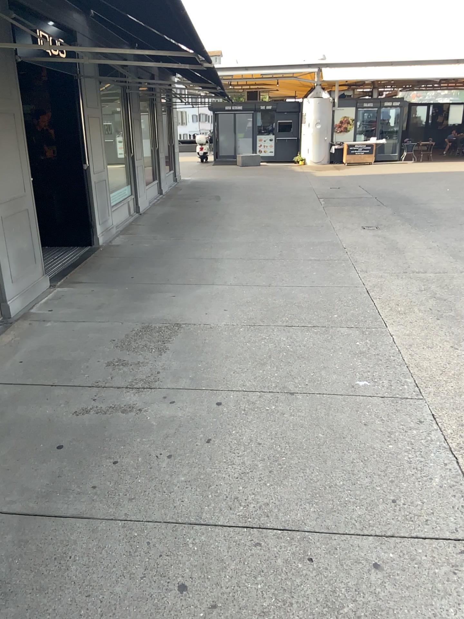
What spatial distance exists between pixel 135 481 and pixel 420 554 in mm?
1243

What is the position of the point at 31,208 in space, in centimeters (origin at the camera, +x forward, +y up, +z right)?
(483, 89, -187)

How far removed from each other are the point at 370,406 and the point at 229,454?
0.95m

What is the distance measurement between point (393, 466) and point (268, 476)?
61 centimetres

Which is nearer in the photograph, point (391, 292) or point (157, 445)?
point (157, 445)

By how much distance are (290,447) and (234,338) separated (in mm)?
1471

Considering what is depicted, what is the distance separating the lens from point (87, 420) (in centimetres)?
289

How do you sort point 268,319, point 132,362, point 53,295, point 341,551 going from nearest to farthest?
1. point 341,551
2. point 132,362
3. point 268,319
4. point 53,295

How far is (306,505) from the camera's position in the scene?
2221mm

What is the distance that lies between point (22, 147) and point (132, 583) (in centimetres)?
405

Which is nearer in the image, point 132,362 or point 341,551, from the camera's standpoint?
point 341,551

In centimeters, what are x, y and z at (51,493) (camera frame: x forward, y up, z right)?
(231, -85, -81)

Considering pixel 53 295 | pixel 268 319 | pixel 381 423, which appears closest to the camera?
pixel 381 423

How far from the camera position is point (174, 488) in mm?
2328

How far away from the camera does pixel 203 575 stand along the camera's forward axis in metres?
1.87

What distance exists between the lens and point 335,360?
363 cm

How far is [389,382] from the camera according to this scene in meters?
3.31

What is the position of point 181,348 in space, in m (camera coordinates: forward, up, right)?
(3.85, -0.34, -0.37)

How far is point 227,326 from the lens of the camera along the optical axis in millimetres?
4238

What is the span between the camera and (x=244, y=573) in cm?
188

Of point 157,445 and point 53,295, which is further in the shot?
point 53,295

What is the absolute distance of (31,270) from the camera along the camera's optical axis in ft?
15.6

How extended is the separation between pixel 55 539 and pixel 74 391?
127cm
